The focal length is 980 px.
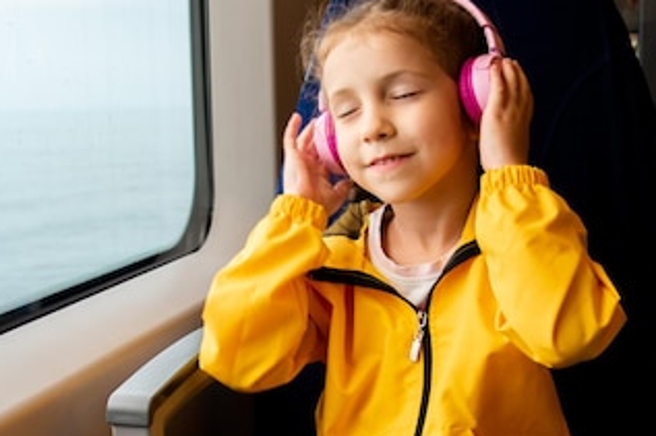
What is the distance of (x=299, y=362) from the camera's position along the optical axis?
134 centimetres

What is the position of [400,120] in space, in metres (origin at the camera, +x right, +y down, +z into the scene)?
(0.09, -0.12, 1.24)

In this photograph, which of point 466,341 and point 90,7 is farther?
point 90,7

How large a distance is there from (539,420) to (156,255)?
3.04 feet

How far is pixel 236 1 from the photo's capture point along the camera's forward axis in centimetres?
193

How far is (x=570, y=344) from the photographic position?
110cm

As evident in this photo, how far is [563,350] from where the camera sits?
110cm

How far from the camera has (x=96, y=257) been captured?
1.73 metres

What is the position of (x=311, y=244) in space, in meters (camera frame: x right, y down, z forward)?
(-0.02, 0.04, 1.30)

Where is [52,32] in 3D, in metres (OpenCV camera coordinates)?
(-0.43, -0.29, 1.61)

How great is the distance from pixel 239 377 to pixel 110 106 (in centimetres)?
72

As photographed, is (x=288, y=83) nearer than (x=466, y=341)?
No

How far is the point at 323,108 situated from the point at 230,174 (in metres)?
0.66

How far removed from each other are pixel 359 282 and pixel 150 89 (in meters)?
0.82

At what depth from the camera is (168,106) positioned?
2.01 metres

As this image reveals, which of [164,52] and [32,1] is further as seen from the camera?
[164,52]

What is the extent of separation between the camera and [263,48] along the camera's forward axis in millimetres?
1913

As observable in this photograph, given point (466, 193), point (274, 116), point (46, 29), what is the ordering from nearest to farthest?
point (466, 193), point (46, 29), point (274, 116)

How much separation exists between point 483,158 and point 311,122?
29cm

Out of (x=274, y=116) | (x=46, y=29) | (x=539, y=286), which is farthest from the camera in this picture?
(x=274, y=116)

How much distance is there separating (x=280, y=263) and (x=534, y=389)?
0.37 m

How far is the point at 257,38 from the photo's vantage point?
6.29 feet

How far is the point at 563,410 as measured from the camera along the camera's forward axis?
1.43 m
